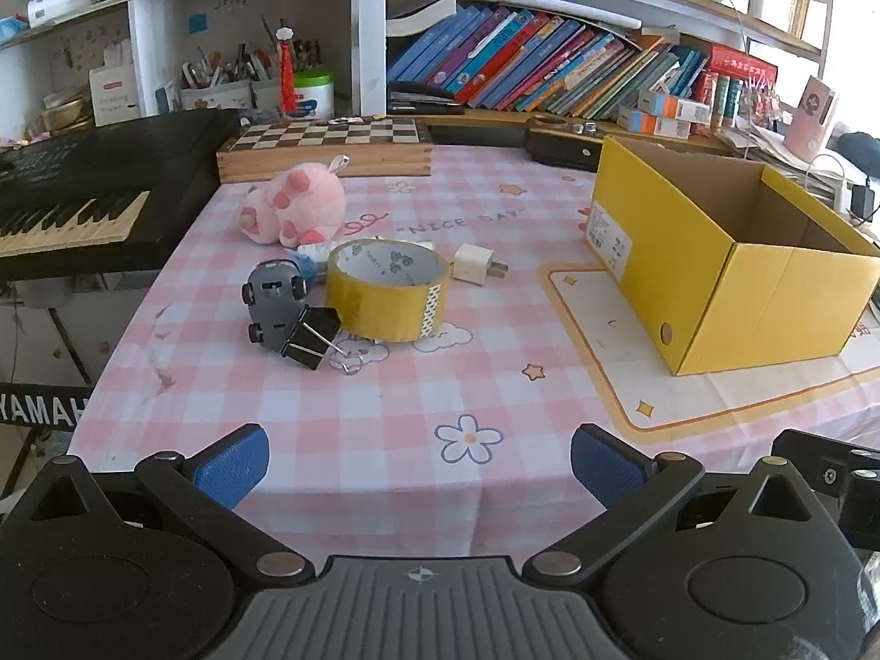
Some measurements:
(1) If this image were mirrored top-to-bottom, would the black binder clip then be to the left or right of the white plug adapter?
Solution: left
(2) Would you be wrong to say the pink plush toy is in neither the centre nor the left of the picture?
Solution: yes
(3) Which of the white plug adapter or the pink plush toy would a right-to-left scan of the image pass over second?
Solution: the pink plush toy
